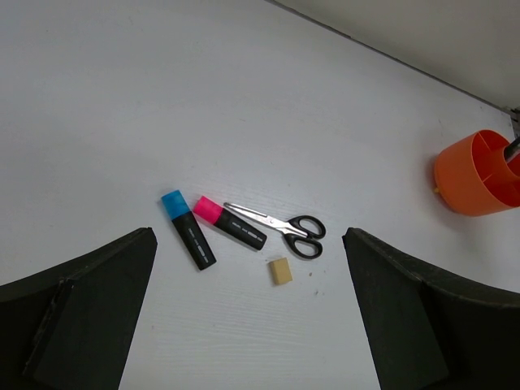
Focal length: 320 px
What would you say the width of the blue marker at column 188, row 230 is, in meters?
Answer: 0.024
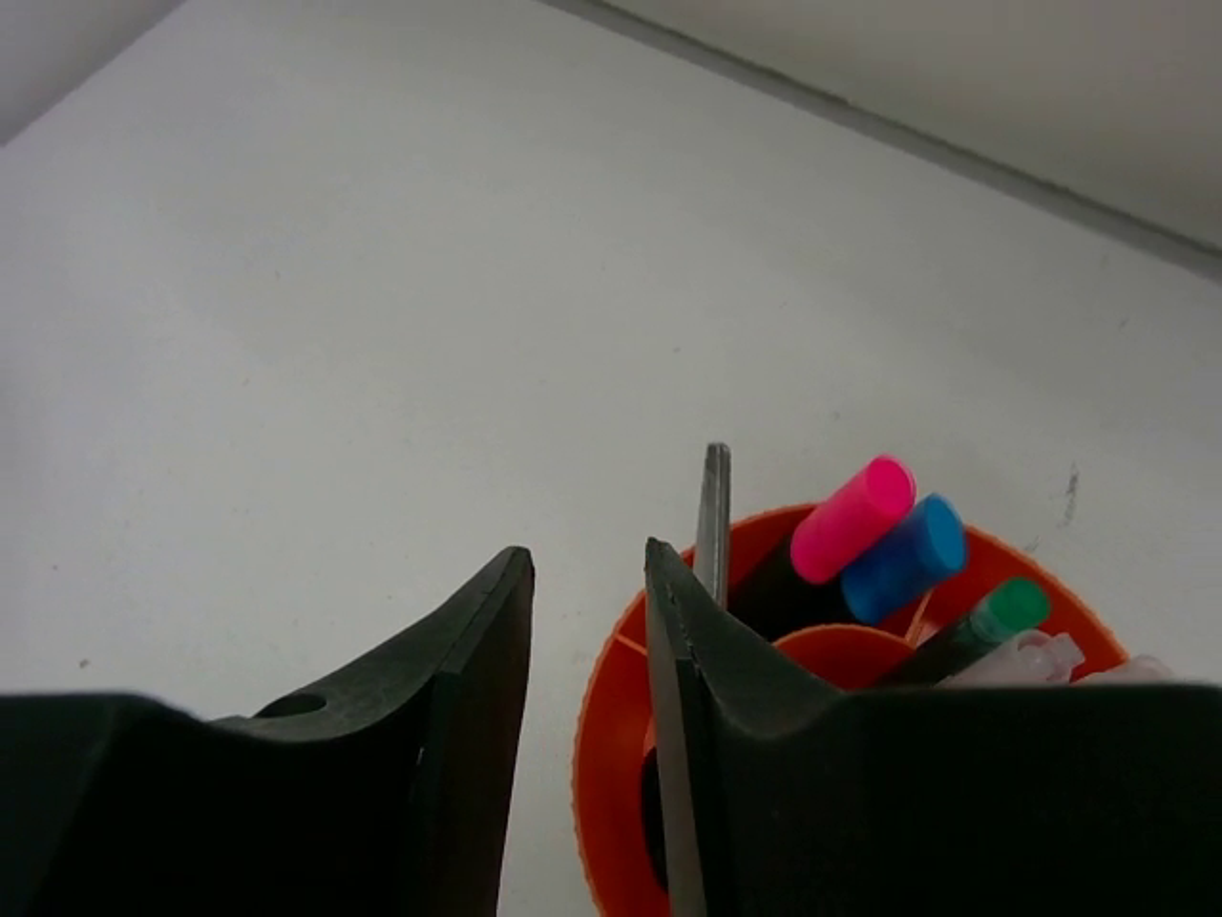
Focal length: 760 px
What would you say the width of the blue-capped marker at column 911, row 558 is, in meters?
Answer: 0.018
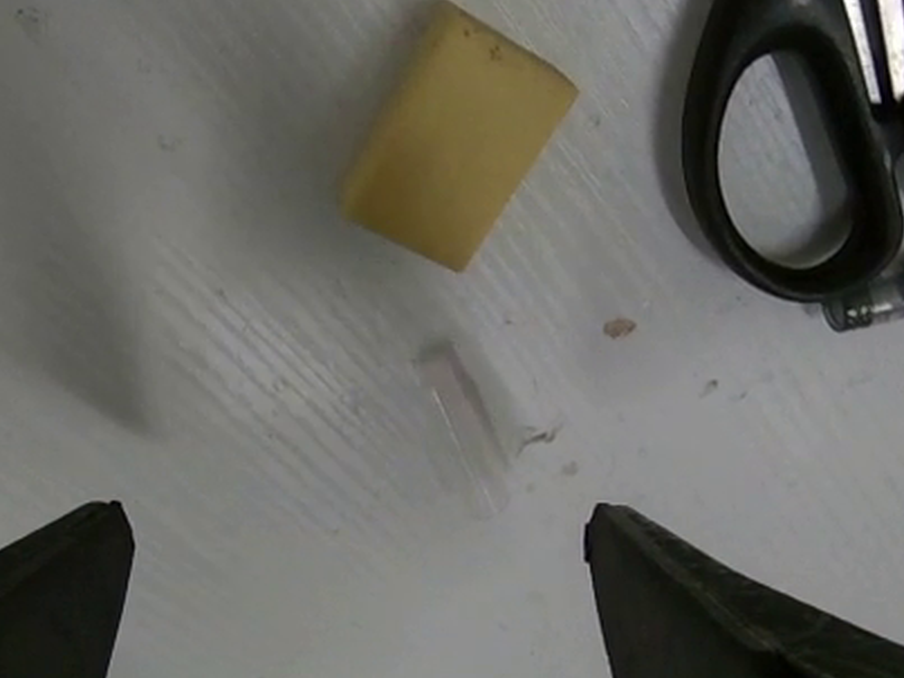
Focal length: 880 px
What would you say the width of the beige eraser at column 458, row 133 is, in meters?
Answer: 0.022
